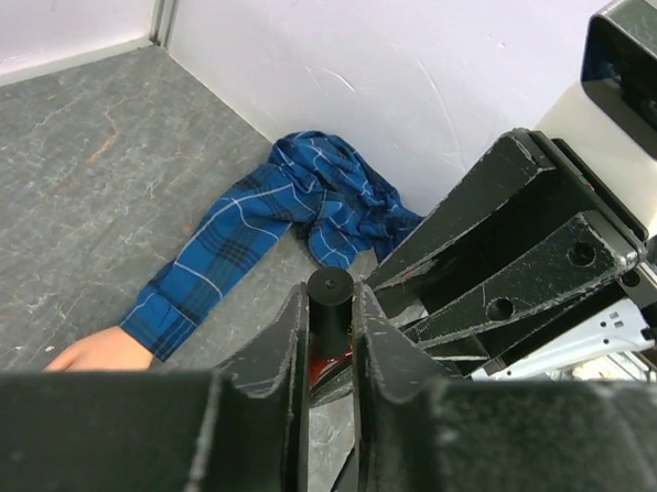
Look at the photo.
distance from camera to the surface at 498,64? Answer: 61.7 cm.
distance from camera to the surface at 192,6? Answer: 79.1 cm.
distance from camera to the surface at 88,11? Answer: 69.4 cm.
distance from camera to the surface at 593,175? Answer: 15.1 cm.
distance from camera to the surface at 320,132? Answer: 77.1 cm.
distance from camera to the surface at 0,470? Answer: 3.2 cm.
